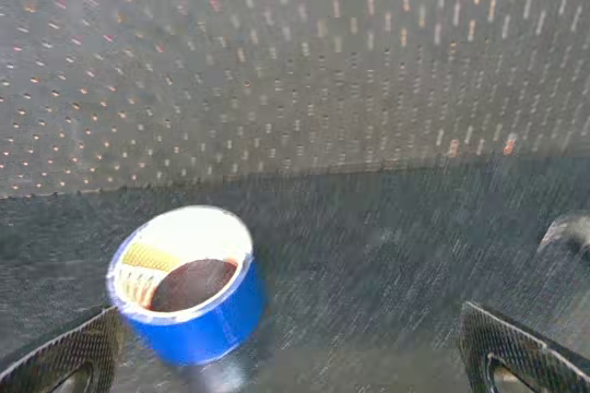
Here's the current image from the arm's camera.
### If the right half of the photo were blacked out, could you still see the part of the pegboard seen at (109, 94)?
yes

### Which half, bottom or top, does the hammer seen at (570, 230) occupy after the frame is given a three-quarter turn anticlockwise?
bottom

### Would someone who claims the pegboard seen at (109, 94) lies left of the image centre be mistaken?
no

